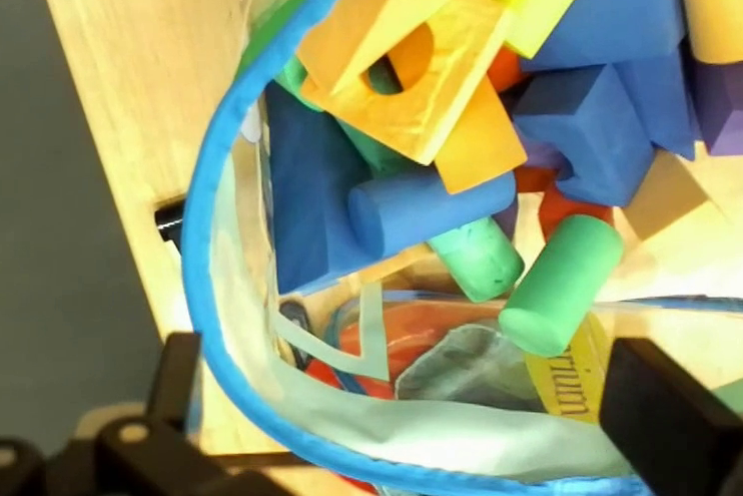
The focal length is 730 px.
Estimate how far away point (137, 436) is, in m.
0.11
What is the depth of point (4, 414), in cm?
225.6
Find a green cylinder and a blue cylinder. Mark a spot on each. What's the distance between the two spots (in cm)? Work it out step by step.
Green cylinder: pixel (548, 305), depth ~ 38.7 cm
Blue cylinder: pixel (402, 204), depth ~ 36.1 cm
Gap in the image plane ~ 9.6 cm
Depth gap = 38.7 - 36.1 = 2.6 cm
Straight-line distance = sqrt(gap in the image plane**2 + depth gap**2) = sqrt(9.6**2 + 2.6**2) = 9.9 cm
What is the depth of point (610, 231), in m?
0.41
